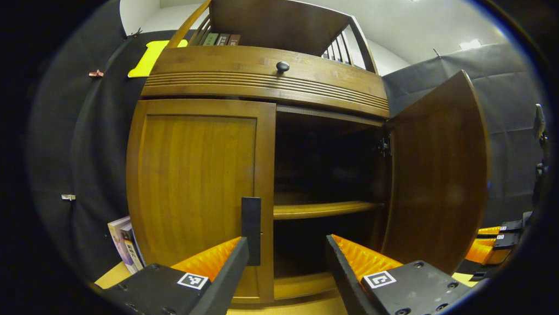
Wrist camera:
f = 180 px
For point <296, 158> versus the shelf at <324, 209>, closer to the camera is the shelf at <324, 209>.
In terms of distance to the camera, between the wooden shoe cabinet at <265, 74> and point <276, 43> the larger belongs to point <276, 43>.
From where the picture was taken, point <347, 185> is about 20.9 in away.
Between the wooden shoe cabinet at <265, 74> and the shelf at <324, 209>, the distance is 13.8 in.
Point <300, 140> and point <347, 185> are 10.7 in apart.
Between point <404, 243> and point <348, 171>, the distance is 12.4 in.
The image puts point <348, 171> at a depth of 20.9 in.
